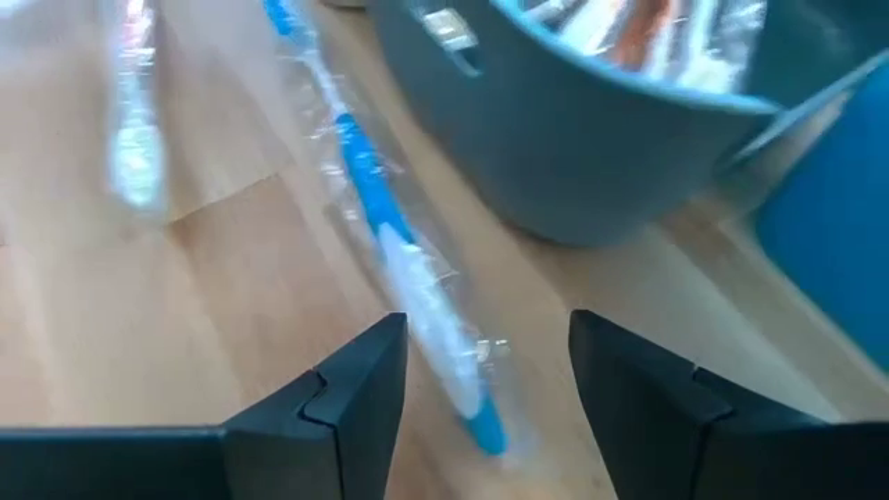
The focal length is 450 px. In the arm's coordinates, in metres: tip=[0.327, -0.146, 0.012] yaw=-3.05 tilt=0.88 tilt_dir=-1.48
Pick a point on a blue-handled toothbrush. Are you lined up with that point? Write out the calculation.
Blue-handled toothbrush: pixel (449, 349)
Spot straight below the gripper: (491, 353)
Offset right in the image ≈ -0.011 m
Offset up in the image ≈ -0.001 m
Image right, in the arm's axes = (cos(yaw), sin(yaw)) = (cos(-3.05), sin(-3.05)) = (-0.996, -0.091)
Image up, in the arm's axes = (-sin(yaw), cos(yaw)) = (0.091, -0.996)
Move = offset right × image right + offset up × image up = -0.011 × (-0.996, -0.091) + (-0.001) × (0.091, -0.996) = (0.011, 0.002) m
New position = tip + move = (0.327, -0.146) + (0.011, 0.002) = (0.338, -0.144) m
Distance to move = √(0.011² + 0.002²) = 0.011 m
Lined up (within 0.02 m)? 0.011 < 0.02, so yes
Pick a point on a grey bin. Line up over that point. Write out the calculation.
Grey bin: pixel (585, 145)
Spot straight below the gripper: (491, 353)
Offset right in the image ≈ 0.015 m
Offset up in the image ≈ 0.024 m
Image right, in the arm's axes = (cos(yaw), sin(yaw)) = (cos(-3.05), sin(-3.05)) = (-0.996, -0.091)
Image up, in the arm's axes = (-sin(yaw), cos(yaw)) = (0.091, -0.996)
Move = offset right × image right + offset up × image up = 0.015 × (-0.996, -0.091) + 0.024 × (0.091, -0.996) = (-0.013, -0.025) m
New position = tip + move = (0.327, -0.146) + (-0.013, -0.025) = (0.314, -0.171) m
Distance to move = √((-0.013)² + (-0.025)²) = 0.028 m
Lined up already (within 0.02 m)? 0.028 ≥ 0.02, so no
